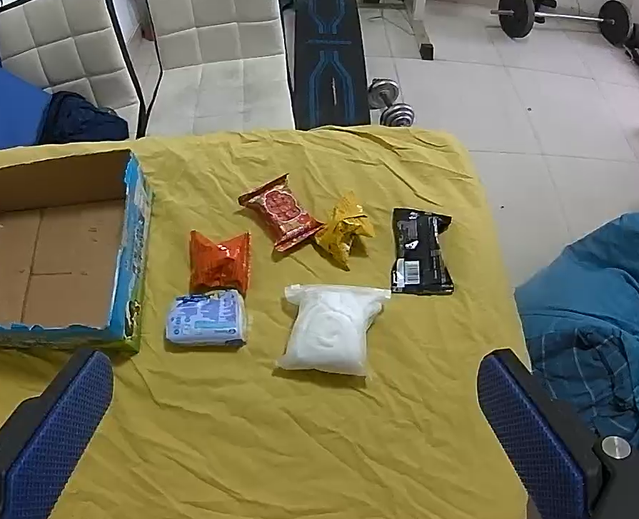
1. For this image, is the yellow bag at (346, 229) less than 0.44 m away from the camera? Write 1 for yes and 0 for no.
0
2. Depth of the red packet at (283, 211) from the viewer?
about 0.618 m
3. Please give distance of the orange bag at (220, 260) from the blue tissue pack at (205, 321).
about 0.086 m
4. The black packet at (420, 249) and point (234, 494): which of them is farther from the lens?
the black packet at (420, 249)
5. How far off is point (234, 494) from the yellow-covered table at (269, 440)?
about 0.081 m
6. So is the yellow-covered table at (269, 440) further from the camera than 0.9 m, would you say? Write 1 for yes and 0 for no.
0
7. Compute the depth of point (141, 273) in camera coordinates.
about 0.563 m
